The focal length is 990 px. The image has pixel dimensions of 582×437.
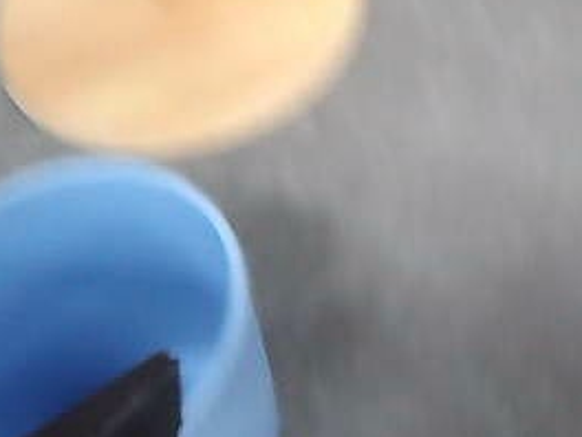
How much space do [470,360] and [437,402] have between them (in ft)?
0.058

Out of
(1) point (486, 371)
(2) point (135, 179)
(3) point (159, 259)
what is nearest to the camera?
(2) point (135, 179)

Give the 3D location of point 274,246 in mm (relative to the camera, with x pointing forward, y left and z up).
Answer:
(363, 6, -10)

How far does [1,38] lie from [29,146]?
1.93 inches

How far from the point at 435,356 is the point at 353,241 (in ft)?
0.171

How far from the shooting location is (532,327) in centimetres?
33.0

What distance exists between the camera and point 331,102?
1.272 feet

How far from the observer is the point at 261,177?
378mm

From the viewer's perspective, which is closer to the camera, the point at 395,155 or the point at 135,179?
the point at 135,179

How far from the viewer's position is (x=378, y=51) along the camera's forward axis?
1.297ft

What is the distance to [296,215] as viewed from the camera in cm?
36.7

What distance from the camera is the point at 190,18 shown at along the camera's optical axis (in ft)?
1.325

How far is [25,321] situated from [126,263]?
3.0 cm

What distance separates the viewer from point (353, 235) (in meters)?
0.359

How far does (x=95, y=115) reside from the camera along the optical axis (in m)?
0.394

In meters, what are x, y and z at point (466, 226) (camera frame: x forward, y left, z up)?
(0.353, -0.062, -0.003)

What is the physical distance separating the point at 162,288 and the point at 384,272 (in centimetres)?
8.1

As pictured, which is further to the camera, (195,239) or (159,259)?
(159,259)

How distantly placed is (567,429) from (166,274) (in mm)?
134

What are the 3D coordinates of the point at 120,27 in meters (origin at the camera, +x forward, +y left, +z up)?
(0.408, 0.068, 0.076)

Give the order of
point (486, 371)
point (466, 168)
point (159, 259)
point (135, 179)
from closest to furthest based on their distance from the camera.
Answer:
1. point (135, 179)
2. point (159, 259)
3. point (486, 371)
4. point (466, 168)

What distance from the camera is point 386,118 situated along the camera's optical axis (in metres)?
0.380
